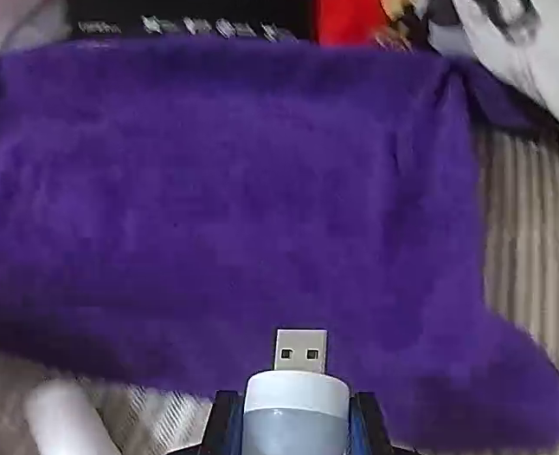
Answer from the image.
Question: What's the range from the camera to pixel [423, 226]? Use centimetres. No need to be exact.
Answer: 25 centimetres

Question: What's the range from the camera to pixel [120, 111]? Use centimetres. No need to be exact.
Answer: 33 centimetres

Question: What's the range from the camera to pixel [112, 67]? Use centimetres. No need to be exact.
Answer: 34 centimetres

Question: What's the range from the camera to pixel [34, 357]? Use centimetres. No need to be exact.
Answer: 21 centimetres

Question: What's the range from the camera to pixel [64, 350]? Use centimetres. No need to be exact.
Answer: 20 centimetres

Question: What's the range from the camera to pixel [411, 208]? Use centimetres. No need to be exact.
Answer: 26 centimetres

